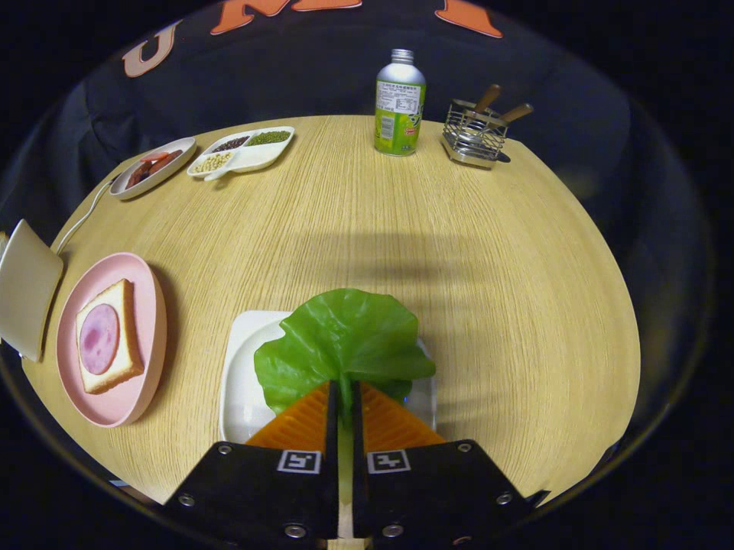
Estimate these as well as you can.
the white tray located at (240, 381) further than 220 mm from cam Nope.
is the point at (383, 396) closer than 300 mm to the camera Yep.
Can you tell how far the wooden table located at (462, 251) is from the camera? Tell me briefly. 223 mm or so.
Quick one: depth of the point at (228, 117)? Tell me briefly. 490 mm from the camera.
How far back from the lens is the point at (293, 325)? Tell me briefly. Roughly 155 mm.
Compare the depth of the point at (178, 145) and the point at (199, 391). Which is farther? Tell me briefly. Looks like the point at (178, 145).
Check if the point at (190, 231) is closer to camera than the point at (224, 134). Yep.
Any idea how far the white tray located at (240, 381) is from the wooden table located at (462, 251)? Tell me briefly. Close to 222 mm.
